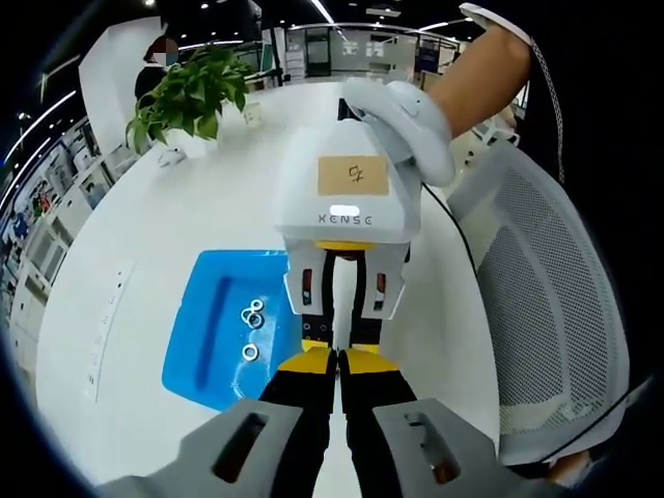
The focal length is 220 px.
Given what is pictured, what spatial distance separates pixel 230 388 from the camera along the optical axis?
0.573ft

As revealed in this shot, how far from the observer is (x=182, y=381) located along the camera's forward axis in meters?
0.149

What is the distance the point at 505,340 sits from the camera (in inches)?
8.34

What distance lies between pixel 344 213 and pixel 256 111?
0.748m

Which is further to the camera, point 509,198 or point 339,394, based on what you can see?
point 509,198

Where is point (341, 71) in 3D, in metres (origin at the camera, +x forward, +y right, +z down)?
(4.497, 0.136, -4.841)

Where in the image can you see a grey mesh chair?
[541, 311]

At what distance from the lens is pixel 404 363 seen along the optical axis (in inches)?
7.72

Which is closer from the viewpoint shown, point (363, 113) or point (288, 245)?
point (363, 113)

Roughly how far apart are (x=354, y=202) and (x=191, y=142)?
0.667 m

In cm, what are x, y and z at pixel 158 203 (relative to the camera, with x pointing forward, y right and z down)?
(39.3, -43.3, -11.1)

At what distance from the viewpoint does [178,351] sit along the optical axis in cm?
16.2

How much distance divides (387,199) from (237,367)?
8.75 inches

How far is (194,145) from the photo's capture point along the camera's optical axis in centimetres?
49.5

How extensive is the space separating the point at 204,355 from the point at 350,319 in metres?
0.174

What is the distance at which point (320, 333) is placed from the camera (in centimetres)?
15.4

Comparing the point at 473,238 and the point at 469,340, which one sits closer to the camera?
the point at 469,340

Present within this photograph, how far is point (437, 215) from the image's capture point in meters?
0.333
